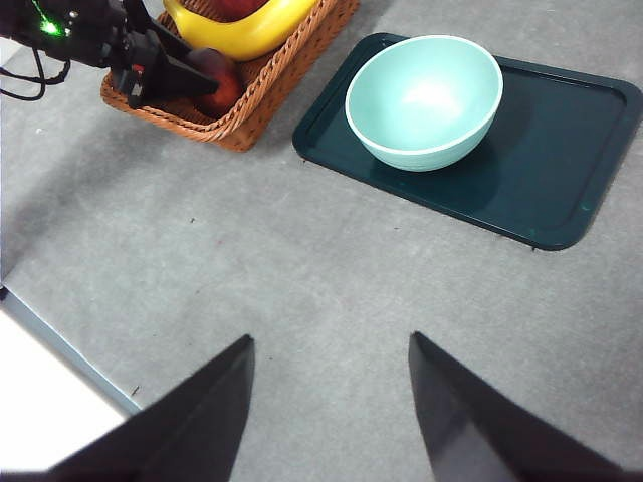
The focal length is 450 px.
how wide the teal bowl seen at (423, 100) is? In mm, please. Approximately 121mm.
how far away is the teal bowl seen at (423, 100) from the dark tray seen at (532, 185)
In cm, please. Approximately 12.2cm.
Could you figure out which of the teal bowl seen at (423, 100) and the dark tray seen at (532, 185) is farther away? The teal bowl.
